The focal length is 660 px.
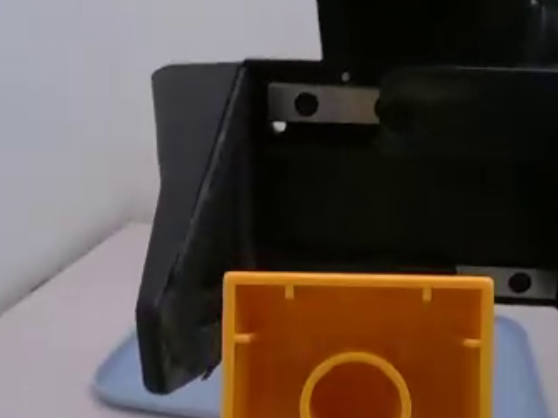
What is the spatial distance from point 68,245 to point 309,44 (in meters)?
0.384

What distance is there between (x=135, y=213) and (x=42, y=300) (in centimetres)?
28.4

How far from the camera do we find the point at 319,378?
0.242 ft

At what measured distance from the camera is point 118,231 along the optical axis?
3.003 ft

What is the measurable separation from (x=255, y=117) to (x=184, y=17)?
2.482 feet

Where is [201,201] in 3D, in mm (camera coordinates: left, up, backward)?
(13, 1, -112)

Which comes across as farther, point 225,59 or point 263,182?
point 225,59

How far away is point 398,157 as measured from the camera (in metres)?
0.156

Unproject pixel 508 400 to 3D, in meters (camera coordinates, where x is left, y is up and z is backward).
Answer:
(-0.204, -0.169, -0.555)

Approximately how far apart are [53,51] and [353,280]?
2.419 ft

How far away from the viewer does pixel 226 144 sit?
129 millimetres

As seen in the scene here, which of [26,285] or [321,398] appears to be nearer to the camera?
[321,398]

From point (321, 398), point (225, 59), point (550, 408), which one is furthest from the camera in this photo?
point (225, 59)

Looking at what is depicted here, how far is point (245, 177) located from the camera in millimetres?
147

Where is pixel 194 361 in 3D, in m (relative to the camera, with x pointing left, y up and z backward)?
(0.014, -0.025, -0.106)

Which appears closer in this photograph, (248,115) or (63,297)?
(248,115)

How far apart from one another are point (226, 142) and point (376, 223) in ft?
0.160

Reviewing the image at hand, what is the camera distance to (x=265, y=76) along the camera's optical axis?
0.160 meters

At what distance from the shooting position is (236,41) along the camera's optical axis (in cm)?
86.9

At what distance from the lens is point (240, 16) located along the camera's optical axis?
33.88 inches

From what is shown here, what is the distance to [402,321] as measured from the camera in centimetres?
7.7

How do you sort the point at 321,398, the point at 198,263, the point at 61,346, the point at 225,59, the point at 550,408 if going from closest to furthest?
the point at 321,398, the point at 198,263, the point at 550,408, the point at 61,346, the point at 225,59
